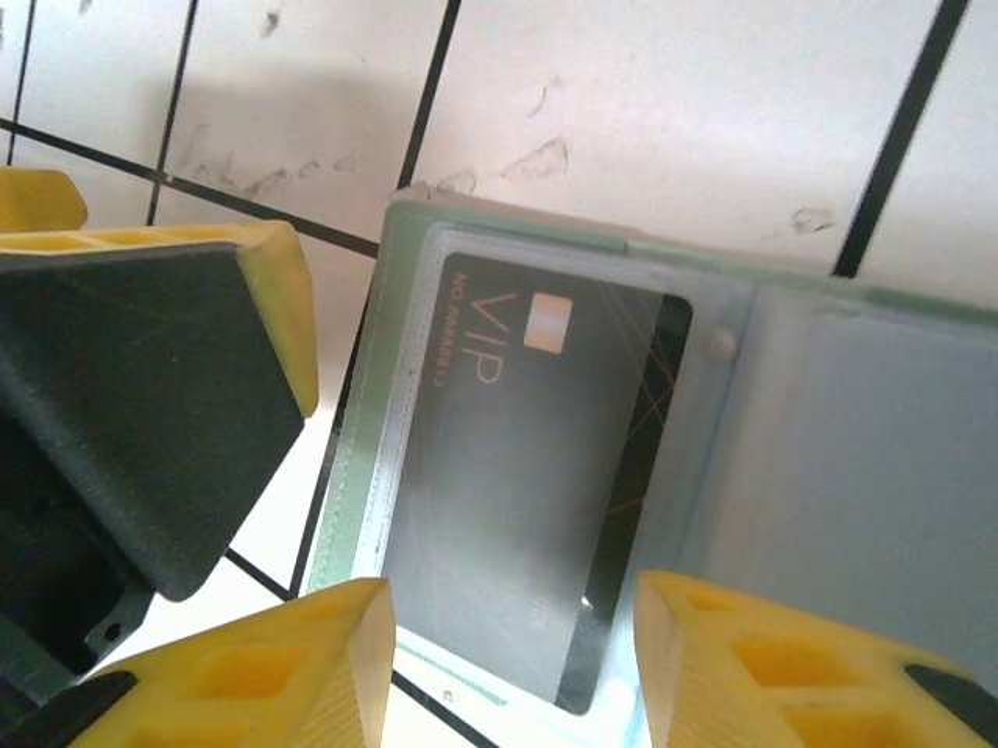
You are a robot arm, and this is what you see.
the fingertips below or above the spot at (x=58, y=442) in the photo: below
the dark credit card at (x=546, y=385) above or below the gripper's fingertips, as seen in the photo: above
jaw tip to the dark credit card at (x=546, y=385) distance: 2.0 in
